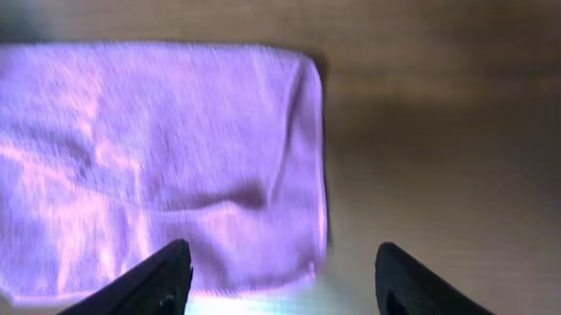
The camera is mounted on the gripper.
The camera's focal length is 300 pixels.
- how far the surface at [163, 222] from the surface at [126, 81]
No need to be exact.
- Straight line: 11 cm.
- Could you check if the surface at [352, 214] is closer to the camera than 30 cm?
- yes
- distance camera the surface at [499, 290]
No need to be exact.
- Close to 17 cm.
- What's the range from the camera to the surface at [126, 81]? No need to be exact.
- Maybe 22 cm.
